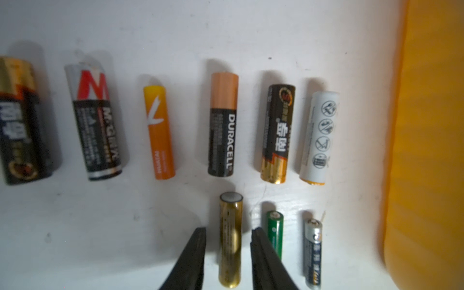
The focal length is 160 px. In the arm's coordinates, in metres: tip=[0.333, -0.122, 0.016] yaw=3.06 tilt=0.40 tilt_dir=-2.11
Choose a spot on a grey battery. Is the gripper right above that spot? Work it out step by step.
Grey battery: at (313, 226)
Spot straight below the gripper: (230, 234)
Gap right in the picture ≈ 0.052 m
Gap up in the picture ≈ 0.001 m
Picture right, in the arm's axes = (cos(yaw), sin(yaw)) = (cos(3.06), sin(3.06)) = (-0.997, 0.082)
Picture up, in the arm's axes = (-sin(yaw), cos(yaw)) = (-0.082, -0.997)
Move = gap right · picture right + gap up · picture up = 0.052 · (-0.997, 0.082) + 0.001 · (-0.082, -0.997) = (-0.052, 0.003) m
Target = tip + move = (0.333, -0.122) + (-0.052, 0.003) = (0.281, -0.119) m
Distance to move = √((-0.052)² + 0.003²) = 0.052 m
Lined up (within 0.02 m)? 0.052 ≥ 0.02, so no
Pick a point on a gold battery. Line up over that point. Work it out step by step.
Gold battery: at (231, 204)
Spot straight below the gripper: (230, 234)
Gap right in the picture ≈ -0.001 m
Gap up in the picture ≈ 0.020 m
Picture right, in the arm's axes = (cos(yaw), sin(yaw)) = (cos(3.06), sin(3.06)) = (-0.997, 0.082)
Picture up, in the arm's axes = (-sin(yaw), cos(yaw)) = (-0.082, -0.997)
Move = gap right · picture right + gap up · picture up = -0.001 · (-0.997, 0.082) + 0.020 · (-0.082, -0.997) = (-0.001, -0.020) m
Target = tip + move = (0.333, -0.122) + (-0.001, -0.020) = (0.332, -0.142) m
Distance to move = √((-0.001)² + (-0.020)²) = 0.02002 m
Lined up before moving (within 0.02 m)? 0.02002 ≥ 0.02, so no
